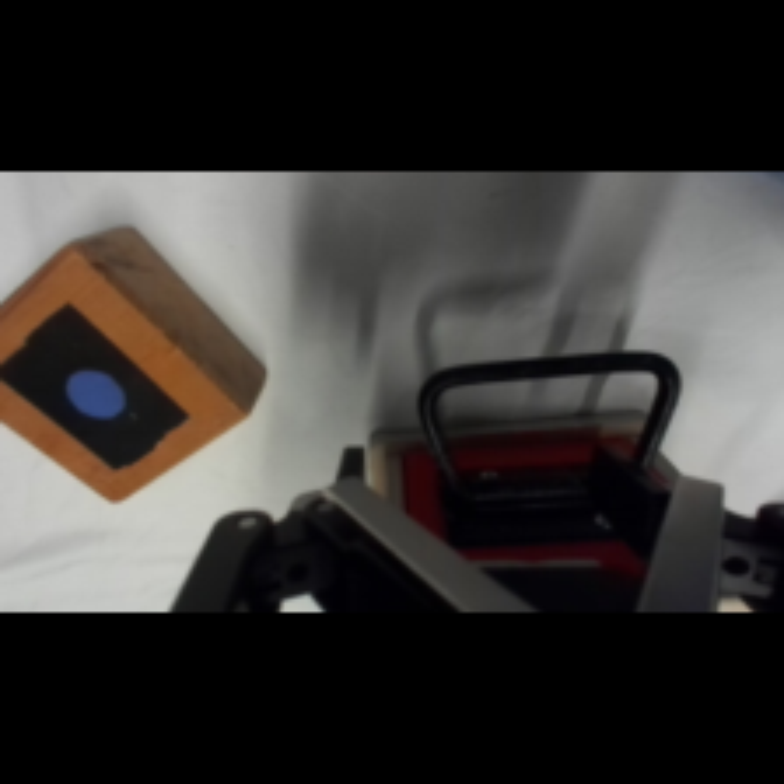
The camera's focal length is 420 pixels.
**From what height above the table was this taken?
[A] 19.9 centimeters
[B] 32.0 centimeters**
[A]

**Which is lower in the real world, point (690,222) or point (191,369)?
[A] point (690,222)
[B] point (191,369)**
[A]

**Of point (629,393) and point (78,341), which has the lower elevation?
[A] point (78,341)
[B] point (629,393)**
[B]

